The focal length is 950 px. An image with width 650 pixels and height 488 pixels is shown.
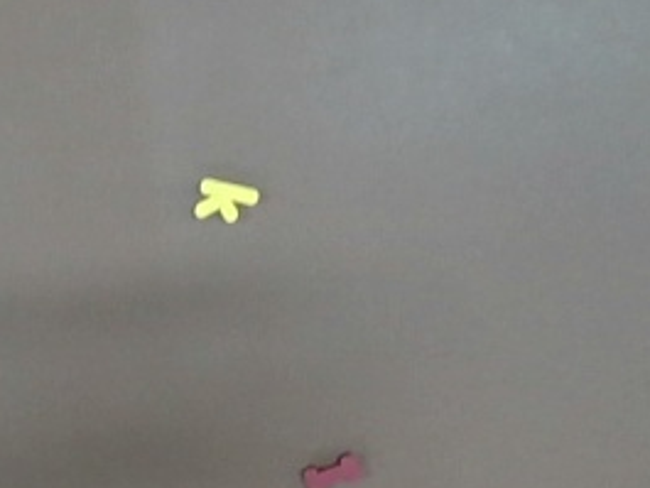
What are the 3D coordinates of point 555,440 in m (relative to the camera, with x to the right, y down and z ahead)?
(0.134, 0.116, 0.563)

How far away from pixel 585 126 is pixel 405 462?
21.6cm

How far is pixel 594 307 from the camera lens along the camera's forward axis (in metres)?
0.555

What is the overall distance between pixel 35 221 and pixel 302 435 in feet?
0.662

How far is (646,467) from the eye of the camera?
1.854ft

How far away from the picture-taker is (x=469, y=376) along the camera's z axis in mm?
558

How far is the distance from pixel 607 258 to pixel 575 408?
0.088m

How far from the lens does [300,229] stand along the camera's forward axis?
0.549 m

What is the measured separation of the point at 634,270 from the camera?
0.553 m

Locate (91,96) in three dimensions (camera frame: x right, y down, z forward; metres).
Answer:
(-0.133, -0.083, 0.540)

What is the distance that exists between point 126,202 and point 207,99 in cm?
7.5

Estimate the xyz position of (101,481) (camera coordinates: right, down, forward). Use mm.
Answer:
(-137, 146, 563)

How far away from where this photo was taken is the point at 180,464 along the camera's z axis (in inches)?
22.13

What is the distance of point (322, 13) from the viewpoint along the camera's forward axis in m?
0.537

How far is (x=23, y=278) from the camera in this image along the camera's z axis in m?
0.550

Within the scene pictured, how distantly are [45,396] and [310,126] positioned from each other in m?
0.224

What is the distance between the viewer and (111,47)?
53.7 centimetres

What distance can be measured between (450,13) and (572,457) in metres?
0.263
